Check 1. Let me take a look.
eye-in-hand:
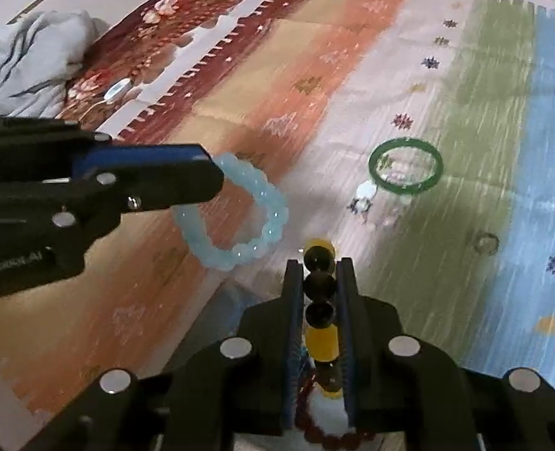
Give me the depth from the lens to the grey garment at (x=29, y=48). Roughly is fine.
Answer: 0.56 m
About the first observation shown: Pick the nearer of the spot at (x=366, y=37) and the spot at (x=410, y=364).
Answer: The spot at (x=410, y=364)
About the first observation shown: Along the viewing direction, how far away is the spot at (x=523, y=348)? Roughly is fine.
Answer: 0.24 m
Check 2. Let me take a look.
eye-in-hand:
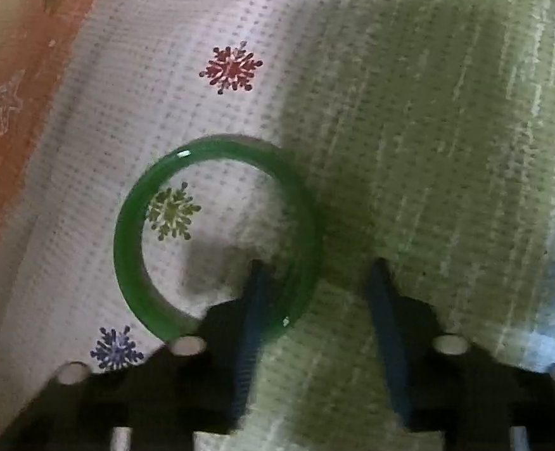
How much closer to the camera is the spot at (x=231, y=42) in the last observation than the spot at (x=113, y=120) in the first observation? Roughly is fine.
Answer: 0.39 m
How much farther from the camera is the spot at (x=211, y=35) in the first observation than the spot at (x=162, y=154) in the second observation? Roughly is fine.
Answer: 0.47 m
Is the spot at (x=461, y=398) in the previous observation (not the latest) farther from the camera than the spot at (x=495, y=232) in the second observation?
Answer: No
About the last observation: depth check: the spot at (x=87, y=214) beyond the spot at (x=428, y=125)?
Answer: Yes
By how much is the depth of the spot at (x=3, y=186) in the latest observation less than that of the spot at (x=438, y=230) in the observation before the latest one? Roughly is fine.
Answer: 0.16 m
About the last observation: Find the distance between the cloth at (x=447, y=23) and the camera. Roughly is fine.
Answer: 0.12 m
